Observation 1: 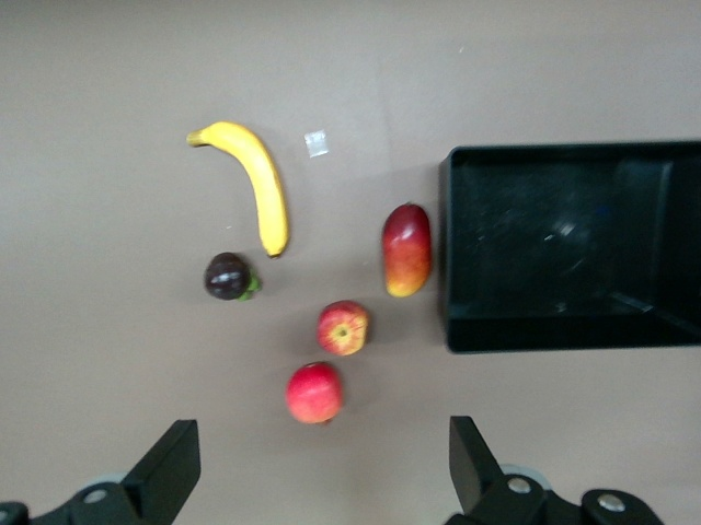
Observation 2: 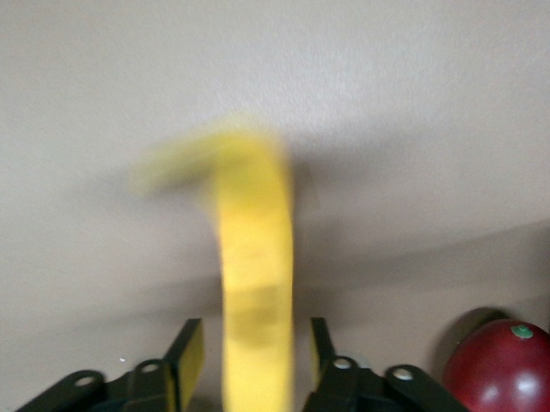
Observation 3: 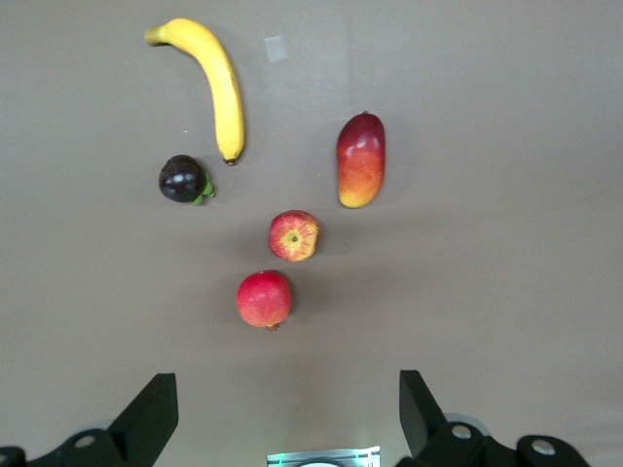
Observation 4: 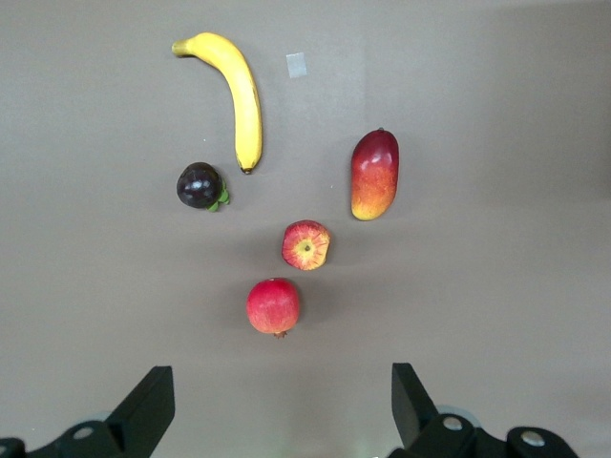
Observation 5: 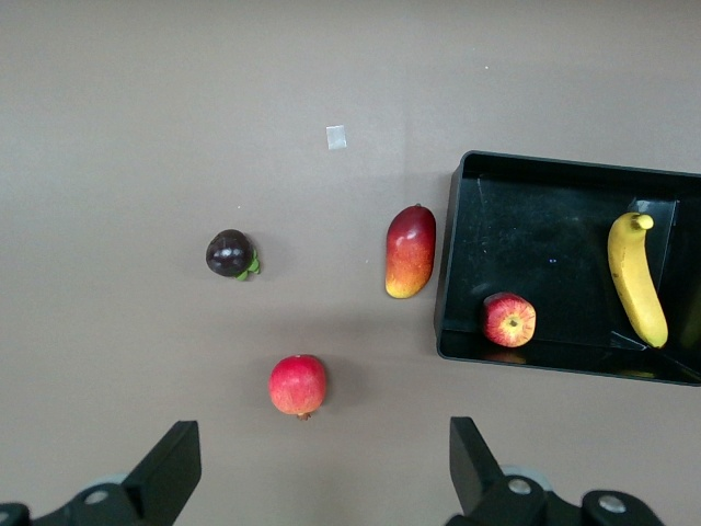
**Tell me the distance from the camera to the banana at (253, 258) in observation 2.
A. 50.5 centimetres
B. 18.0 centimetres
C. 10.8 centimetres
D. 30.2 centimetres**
B

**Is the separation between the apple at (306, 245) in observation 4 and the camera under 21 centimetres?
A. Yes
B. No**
B

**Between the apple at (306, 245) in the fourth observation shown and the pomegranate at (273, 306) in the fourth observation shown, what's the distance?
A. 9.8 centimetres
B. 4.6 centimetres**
A

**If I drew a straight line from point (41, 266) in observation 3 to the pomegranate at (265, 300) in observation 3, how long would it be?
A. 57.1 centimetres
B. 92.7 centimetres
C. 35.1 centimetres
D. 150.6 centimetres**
C

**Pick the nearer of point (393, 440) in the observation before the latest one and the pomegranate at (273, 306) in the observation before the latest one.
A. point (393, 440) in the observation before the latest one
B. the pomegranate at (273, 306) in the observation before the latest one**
B

